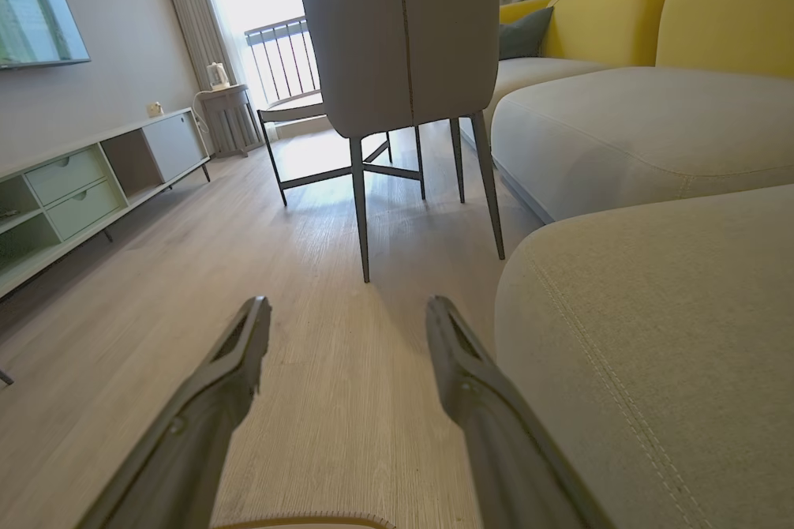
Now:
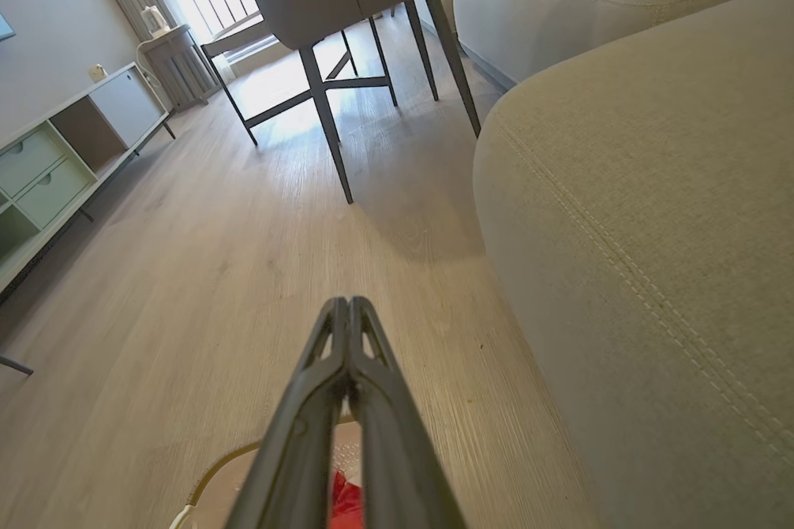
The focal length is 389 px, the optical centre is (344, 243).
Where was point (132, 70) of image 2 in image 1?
[187, 114]
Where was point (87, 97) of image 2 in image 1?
[139, 130]
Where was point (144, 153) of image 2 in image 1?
[177, 188]
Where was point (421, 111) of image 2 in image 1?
[447, 210]
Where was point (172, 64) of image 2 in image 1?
[224, 115]
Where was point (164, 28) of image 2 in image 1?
[225, 83]
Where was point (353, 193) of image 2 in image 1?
[372, 273]
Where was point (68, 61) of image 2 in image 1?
[131, 93]
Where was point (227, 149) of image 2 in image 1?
[257, 203]
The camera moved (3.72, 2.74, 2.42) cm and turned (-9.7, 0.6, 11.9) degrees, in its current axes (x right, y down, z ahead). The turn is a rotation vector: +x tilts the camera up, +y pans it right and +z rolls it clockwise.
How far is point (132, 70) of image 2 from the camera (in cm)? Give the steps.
Match in image 1: (187, 114)
Lens distortion: small
Corrected for the turn = (187, 114) rotated by (9.7, -0.6, -11.9) degrees = (139, 75)
Parallax in x = 139 − 132 = 7 px, too small to triangulate
Estimated depth ≈ 245.6 cm
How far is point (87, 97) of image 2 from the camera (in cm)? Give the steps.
Match in image 1: (139, 130)
Lens distortion: small
Corrected for the turn = (139, 130) rotated by (9.7, -0.6, -11.9) degrees = (95, 103)
Parallax in x = 95 − 87 = 8 px, too small to triangulate
Estimated depth ≈ 201.9 cm
